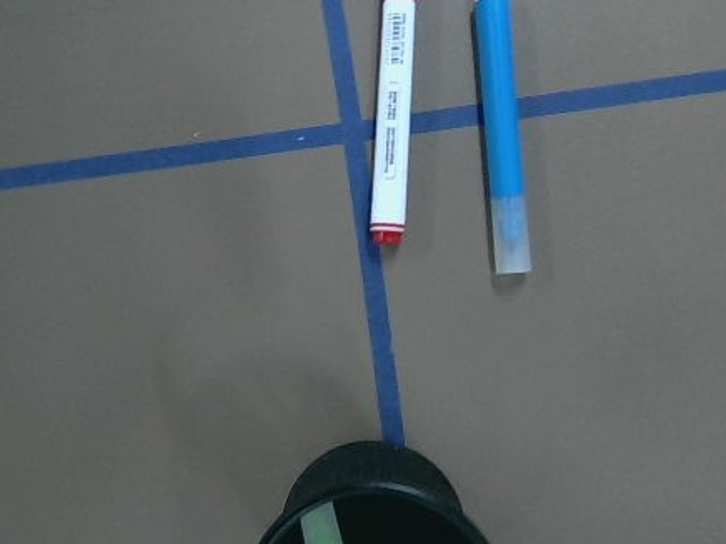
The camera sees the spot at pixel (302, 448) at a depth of 35.4cm.
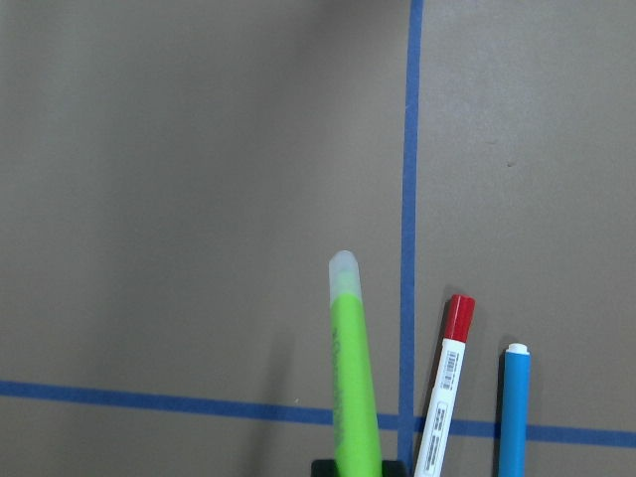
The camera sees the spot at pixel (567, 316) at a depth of 32.0cm.
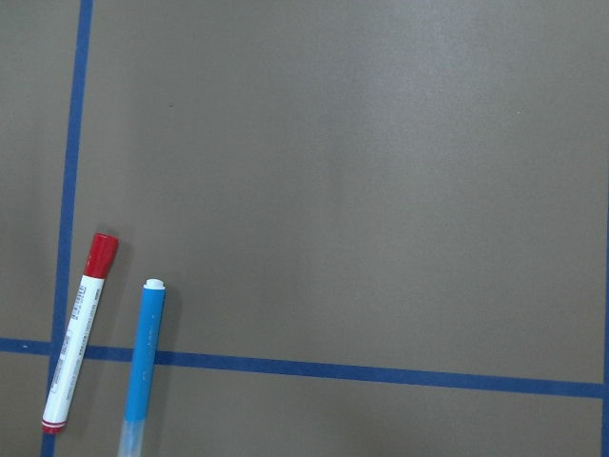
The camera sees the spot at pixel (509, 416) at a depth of 30.3cm.
